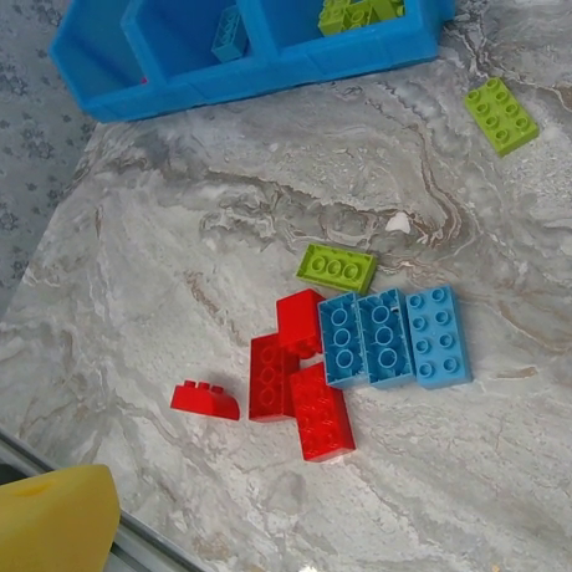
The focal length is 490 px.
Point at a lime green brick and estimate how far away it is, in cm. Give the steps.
Position in the image: (336, 266)
Opposite edges: (333, 287), (341, 248)
Span in pixels = √((341 - 333)² + (287 - 248)²) = 40 px
True span ≈ 3.2 cm
Depth = focal length · true span / span in pixels = 490 · 3.2 / 40 = 39.2 cm
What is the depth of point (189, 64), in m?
0.539
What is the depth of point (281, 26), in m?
0.438
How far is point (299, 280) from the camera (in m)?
0.412
